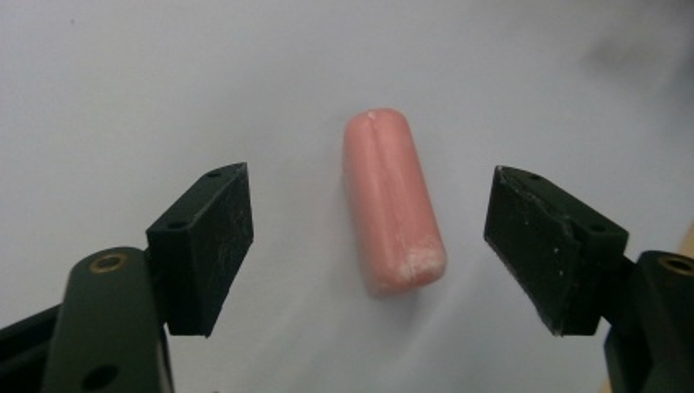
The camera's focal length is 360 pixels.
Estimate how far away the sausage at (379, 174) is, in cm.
14.8
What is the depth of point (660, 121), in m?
0.220
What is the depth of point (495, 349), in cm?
17.1
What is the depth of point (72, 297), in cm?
6.2
